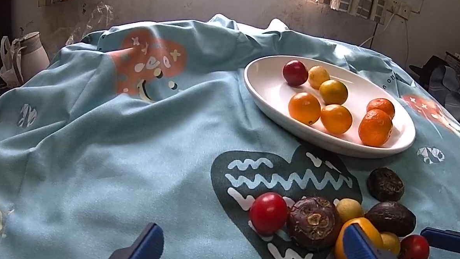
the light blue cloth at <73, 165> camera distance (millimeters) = 180
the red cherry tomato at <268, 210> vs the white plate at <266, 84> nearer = red cherry tomato
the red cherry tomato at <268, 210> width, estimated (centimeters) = 2.8
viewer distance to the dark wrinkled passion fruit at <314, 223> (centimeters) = 16.7
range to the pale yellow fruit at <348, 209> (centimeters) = 17.8
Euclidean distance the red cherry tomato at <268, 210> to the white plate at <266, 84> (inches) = 8.9
